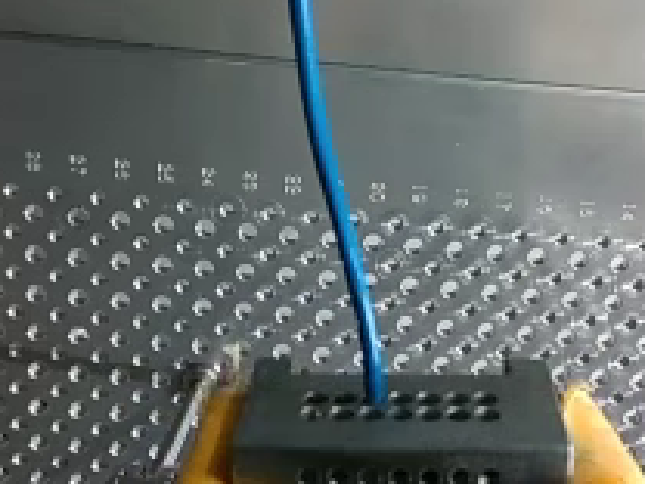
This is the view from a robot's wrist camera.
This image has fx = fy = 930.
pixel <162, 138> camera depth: 44.0 centimetres
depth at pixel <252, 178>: 44.2 centimetres
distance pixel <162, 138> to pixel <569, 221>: 19.4 centimetres
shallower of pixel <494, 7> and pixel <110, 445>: pixel <494, 7>
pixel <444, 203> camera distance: 44.0 centimetres
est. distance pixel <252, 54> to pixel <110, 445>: 21.1 centimetres
